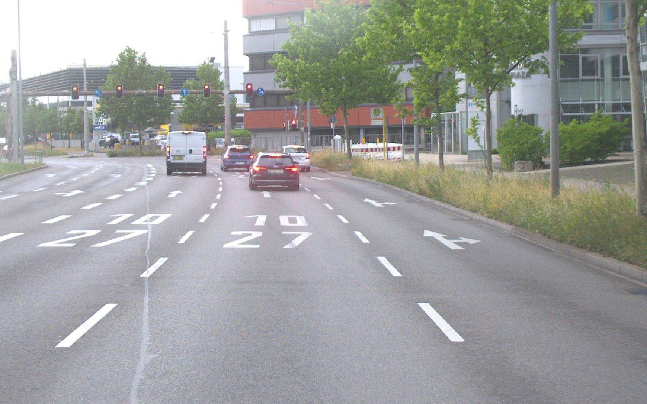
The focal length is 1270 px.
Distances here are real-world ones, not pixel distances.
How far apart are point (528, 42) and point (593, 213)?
17339mm

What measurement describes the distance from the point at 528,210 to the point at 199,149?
125 feet

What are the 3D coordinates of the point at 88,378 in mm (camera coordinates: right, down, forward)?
(-1663, 1242, 9013)

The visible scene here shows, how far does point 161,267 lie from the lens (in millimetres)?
17572

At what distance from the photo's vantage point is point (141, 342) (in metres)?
10.8

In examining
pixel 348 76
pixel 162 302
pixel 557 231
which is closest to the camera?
pixel 162 302

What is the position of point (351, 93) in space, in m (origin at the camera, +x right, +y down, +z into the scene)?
(1.59, -6.10, 71.84)

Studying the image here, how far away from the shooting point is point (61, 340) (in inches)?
423

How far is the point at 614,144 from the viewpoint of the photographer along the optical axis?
207ft

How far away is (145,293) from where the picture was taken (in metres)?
14.5

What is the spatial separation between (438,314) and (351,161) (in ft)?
199

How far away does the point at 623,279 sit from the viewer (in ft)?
54.9

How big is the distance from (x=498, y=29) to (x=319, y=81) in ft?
124

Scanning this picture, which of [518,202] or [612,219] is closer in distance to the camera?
[612,219]

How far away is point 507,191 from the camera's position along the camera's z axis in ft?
107

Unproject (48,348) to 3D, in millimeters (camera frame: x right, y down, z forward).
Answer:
(-2280, 1207, 10558)

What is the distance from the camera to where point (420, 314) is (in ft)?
42.0

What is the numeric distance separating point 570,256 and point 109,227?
1000cm

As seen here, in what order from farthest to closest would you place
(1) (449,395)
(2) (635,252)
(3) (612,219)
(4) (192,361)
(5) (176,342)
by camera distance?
1. (3) (612,219)
2. (2) (635,252)
3. (5) (176,342)
4. (4) (192,361)
5. (1) (449,395)

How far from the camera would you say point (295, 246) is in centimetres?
2170

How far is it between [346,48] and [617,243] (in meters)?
57.0

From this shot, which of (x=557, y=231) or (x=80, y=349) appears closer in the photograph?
(x=80, y=349)

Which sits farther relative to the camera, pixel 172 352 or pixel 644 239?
pixel 644 239
